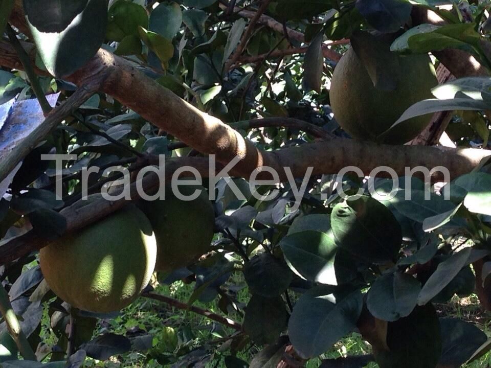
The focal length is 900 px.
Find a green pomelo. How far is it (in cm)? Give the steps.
Position in the image: (102, 262)
Edge pixels: (51, 288), (154, 235)
Size in the image = √((154 − 51)² + (288 − 235)²) = 116 px
Physical size ≈ 14.8 cm
Depth = focal length × physical size ÷ size in the image = 900 × 14.8 ÷ 116 = 114.8 cm
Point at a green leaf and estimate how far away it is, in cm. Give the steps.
Position in the image: (322, 319)
Edge pixels: (292, 343), (359, 291)
Size in the image = √((359 − 292)² + (343 − 291)²) = 85 px
Physical size ≈ 10.2 cm
Depth = focal length × physical size ÷ size in the image = 900 × 10.2 ÷ 85 = 108.0 cm
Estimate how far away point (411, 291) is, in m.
1.022
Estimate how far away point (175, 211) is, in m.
1.271
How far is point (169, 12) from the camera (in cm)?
141.3
